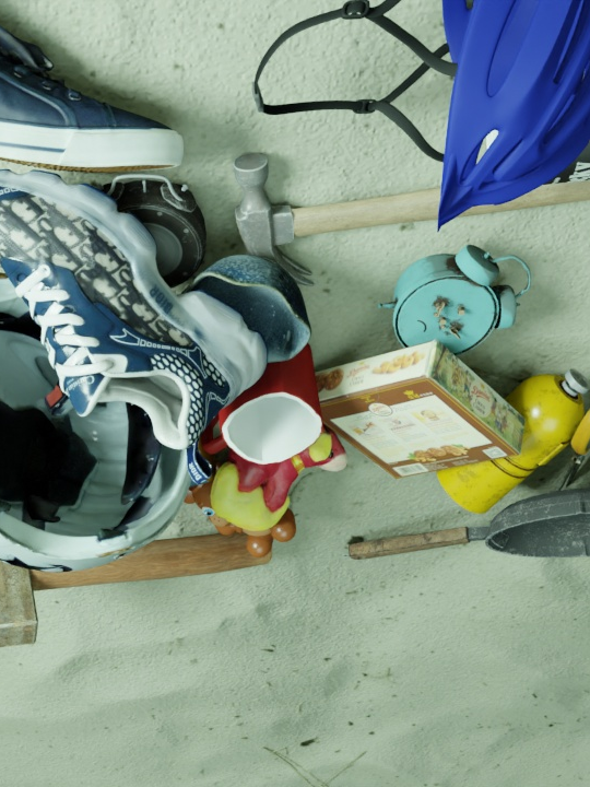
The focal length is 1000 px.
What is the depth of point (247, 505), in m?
0.97
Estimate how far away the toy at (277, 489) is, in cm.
95.1
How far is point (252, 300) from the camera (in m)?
0.79
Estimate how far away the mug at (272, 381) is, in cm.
88.9
